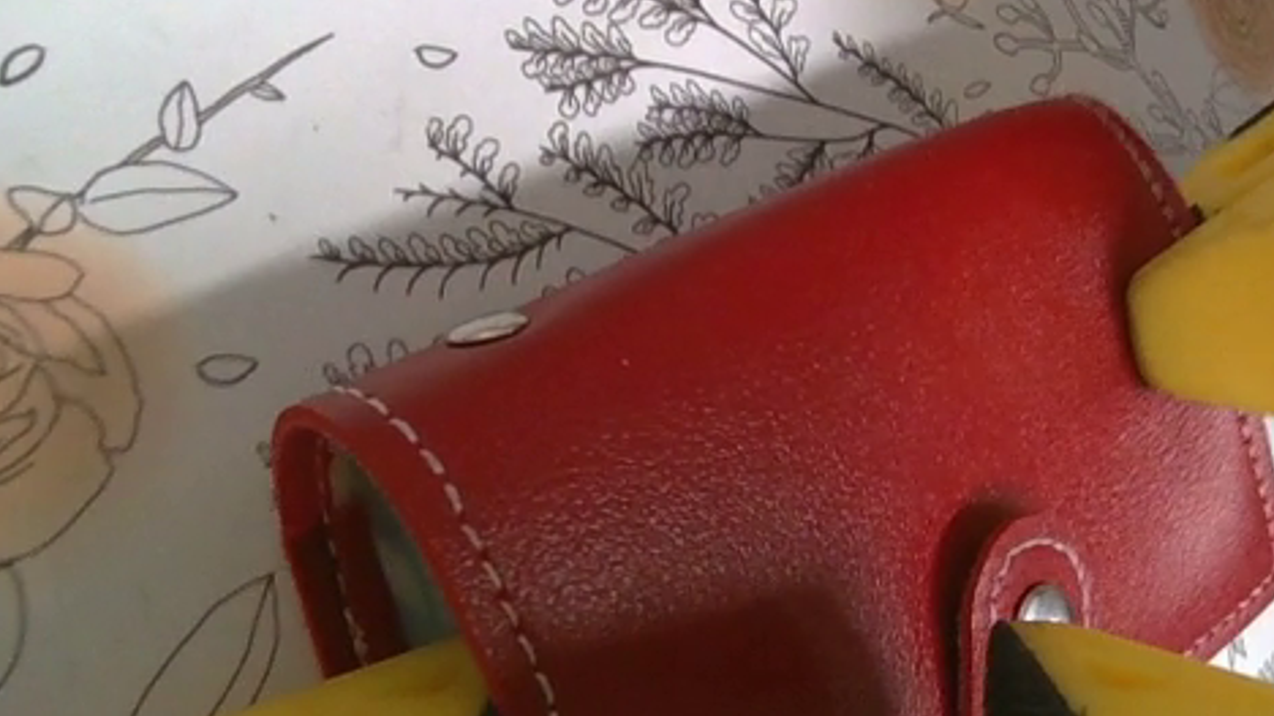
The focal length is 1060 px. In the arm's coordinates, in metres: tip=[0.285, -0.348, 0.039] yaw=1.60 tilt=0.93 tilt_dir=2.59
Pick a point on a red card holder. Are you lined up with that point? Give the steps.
Red card holder: pixel (728, 513)
Going straight down, the gripper lands at: (778, 670)
Offset right in the image ~ -0.009 m
Offset up in the image ~ 0.013 m
Image right, in the arm's axes = (cos(yaw), sin(yaw)) = (cos(1.60), sin(1.60)) = (-0.029, 1.000)
Image up, in the arm's axes = (-sin(yaw), cos(yaw)) = (-1.000, -0.029)
Move = offset right * image right + offset up * image up = -0.009 * (-0.029, 1.000) + 0.013 * (-1.000, -0.029) = (-0.013, -0.009) m
New position = tip + move = (0.285, -0.348) + (-0.013, -0.009) = (0.272, -0.357) m
Distance to move = sqrt((-0.013)**2 + (-0.009)**2) = 0.016 m
Lined up (within 0.02 m)? 0.016 < 0.02, so yes
